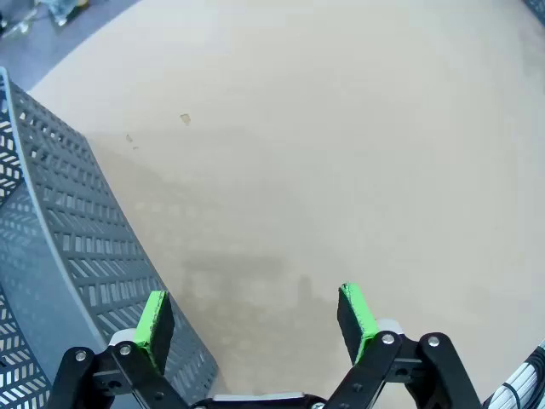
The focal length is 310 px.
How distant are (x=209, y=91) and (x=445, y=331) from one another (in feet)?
1.011

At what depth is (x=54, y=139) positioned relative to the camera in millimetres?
195

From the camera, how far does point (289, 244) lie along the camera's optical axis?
0.249 m

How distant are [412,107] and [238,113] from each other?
160 millimetres

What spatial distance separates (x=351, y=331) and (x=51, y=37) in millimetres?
2075

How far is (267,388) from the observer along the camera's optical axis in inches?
9.28

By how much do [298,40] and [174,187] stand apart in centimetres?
18.2

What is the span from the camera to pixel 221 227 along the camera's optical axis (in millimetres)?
254

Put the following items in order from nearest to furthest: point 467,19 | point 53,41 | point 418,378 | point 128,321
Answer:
1. point 418,378
2. point 128,321
3. point 467,19
4. point 53,41

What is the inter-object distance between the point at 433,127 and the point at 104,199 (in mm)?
299

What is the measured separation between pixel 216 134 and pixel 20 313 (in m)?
0.301

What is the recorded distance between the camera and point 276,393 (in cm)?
23.5

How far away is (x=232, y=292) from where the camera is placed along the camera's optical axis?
0.248 m

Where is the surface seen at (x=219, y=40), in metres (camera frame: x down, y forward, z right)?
(-0.166, 0.276, -0.053)

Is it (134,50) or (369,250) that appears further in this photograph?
(134,50)

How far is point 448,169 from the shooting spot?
0.248 m

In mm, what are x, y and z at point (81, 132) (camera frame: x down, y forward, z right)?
(-77, 275, -200)

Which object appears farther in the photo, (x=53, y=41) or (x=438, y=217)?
(x=53, y=41)

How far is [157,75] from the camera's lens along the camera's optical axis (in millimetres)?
276

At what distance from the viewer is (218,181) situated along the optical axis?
0.850ft

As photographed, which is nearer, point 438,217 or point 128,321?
point 128,321

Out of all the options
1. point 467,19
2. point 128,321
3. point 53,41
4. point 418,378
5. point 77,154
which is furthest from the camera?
point 53,41

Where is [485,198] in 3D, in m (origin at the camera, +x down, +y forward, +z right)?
(-0.007, 0.242, 0.201)
